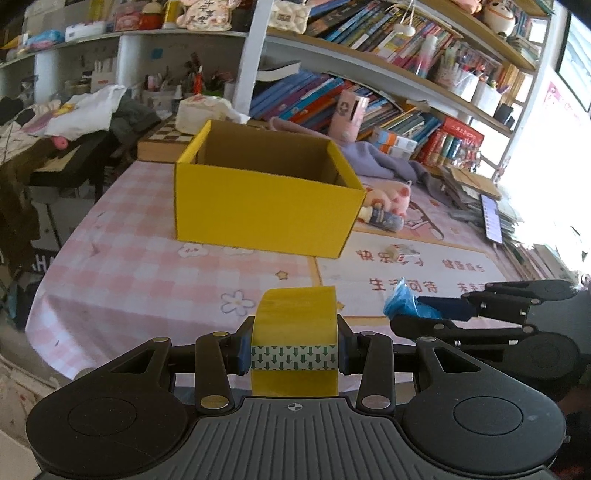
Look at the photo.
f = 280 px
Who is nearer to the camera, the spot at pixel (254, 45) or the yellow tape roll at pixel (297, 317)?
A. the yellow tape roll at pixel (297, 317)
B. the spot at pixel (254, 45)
A. the yellow tape roll at pixel (297, 317)
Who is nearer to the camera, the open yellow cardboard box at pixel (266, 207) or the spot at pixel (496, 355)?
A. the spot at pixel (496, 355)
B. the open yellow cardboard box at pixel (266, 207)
A. the spot at pixel (496, 355)
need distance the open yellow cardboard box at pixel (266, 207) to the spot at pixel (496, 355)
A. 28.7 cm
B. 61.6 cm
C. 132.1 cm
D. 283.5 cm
A. 28.7 cm
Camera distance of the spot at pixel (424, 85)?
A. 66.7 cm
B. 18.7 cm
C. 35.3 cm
A. 66.7 cm
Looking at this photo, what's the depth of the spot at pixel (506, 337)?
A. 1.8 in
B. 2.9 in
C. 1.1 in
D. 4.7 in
D. 4.7 in
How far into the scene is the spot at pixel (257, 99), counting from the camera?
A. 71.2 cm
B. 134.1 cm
A. 71.2 cm
